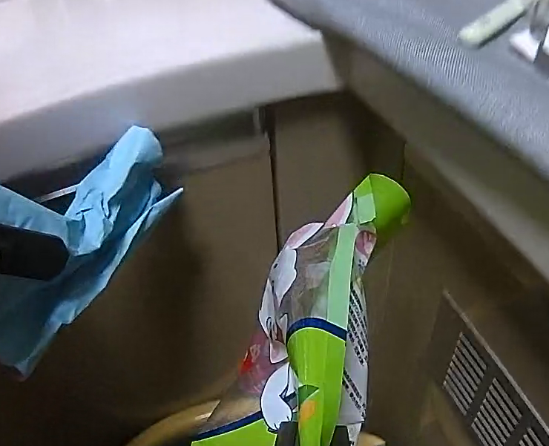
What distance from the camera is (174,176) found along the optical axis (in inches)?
13.84

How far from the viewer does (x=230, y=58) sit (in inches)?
12.14

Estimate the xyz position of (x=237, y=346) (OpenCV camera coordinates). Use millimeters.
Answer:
(-33, 107, 478)

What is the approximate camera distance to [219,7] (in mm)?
376

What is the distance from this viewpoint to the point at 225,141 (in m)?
0.349

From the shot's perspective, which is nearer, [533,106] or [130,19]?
[533,106]

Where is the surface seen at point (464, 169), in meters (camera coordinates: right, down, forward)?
(0.087, -0.026, 0.247)

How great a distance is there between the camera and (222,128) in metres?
0.342

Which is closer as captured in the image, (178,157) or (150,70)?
(150,70)

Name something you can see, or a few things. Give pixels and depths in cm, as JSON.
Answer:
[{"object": "green bag", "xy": [320, 332], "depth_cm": 15.5}]

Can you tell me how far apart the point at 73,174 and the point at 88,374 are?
0.624 feet

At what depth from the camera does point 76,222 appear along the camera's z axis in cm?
26.1

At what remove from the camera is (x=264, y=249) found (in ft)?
1.376

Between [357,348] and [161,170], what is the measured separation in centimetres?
21.7

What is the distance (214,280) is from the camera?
1.376 feet

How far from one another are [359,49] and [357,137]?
0.094 metres

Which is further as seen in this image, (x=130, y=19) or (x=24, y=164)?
(x=130, y=19)

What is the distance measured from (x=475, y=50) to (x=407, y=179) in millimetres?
102
